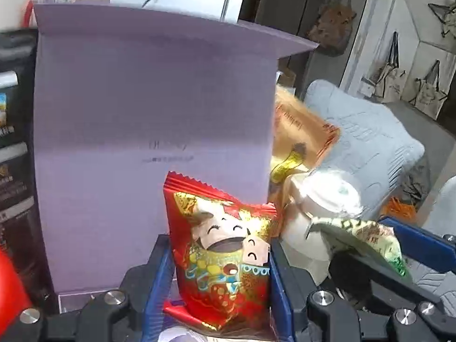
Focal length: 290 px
If someone looked at this image through the back of the sheet, on which side of the green packet seen at (373, 242) would they see the glossy red packet seen at (220, 237), right or left?
[A] right
[B] left
A
Would shifting the glossy red packet seen at (220, 237) to the left, in the camera's view, reduce its clearance from the green packet seen at (373, 242)?
[A] no
[B] yes
A
